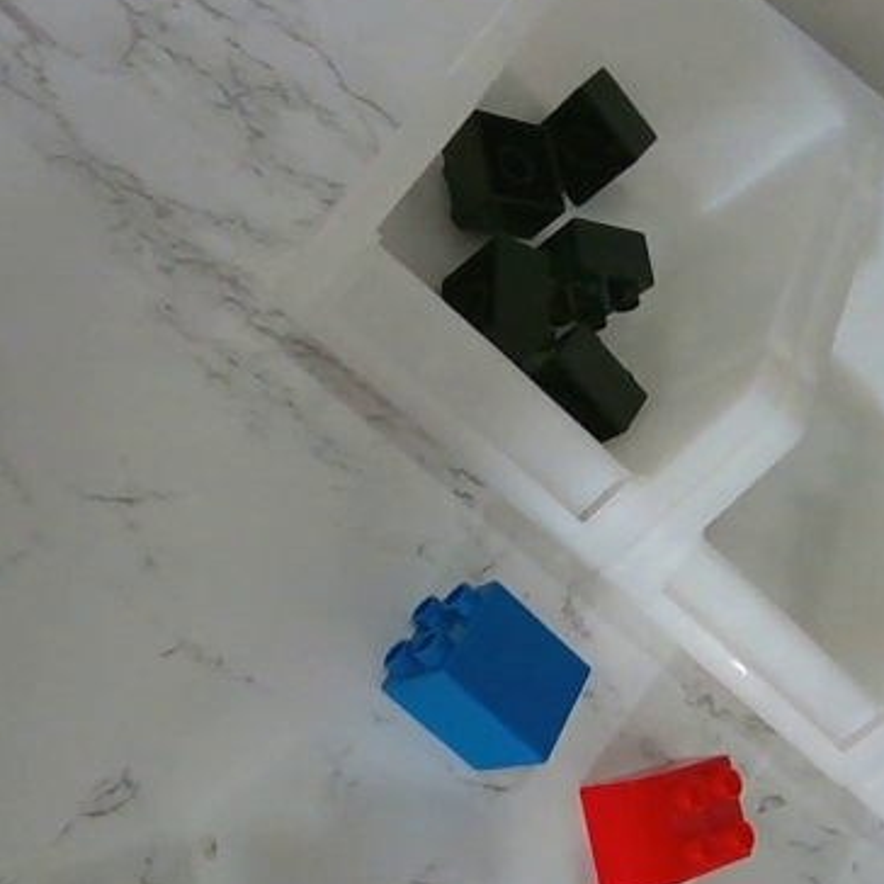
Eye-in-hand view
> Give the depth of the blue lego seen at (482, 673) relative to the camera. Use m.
0.241 m.
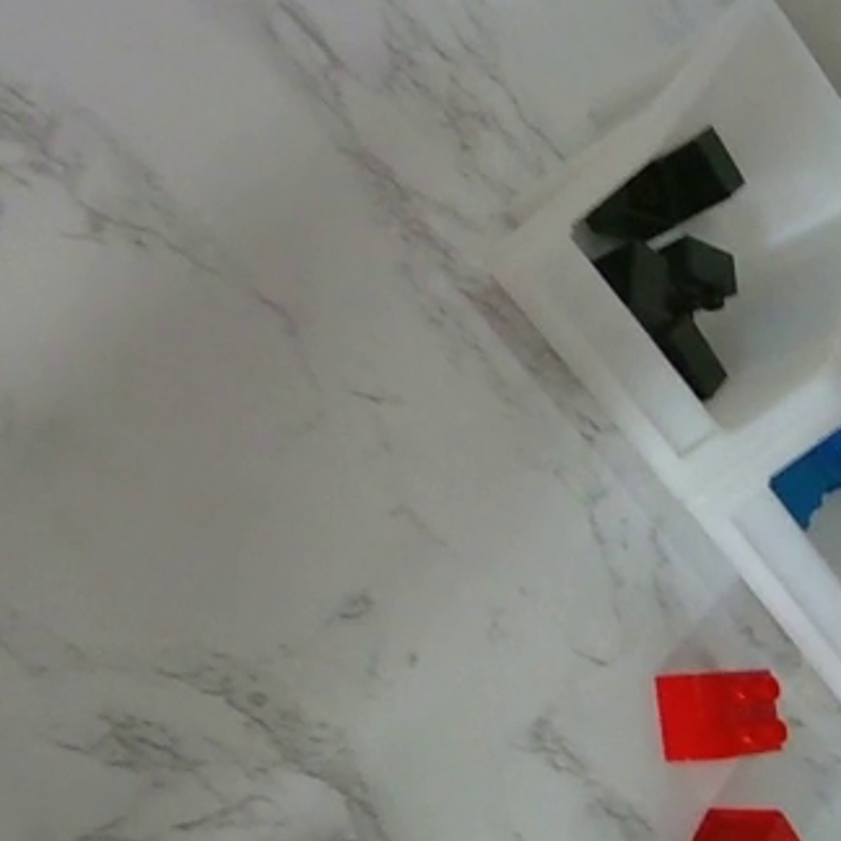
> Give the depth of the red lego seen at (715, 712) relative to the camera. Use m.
0.376 m.
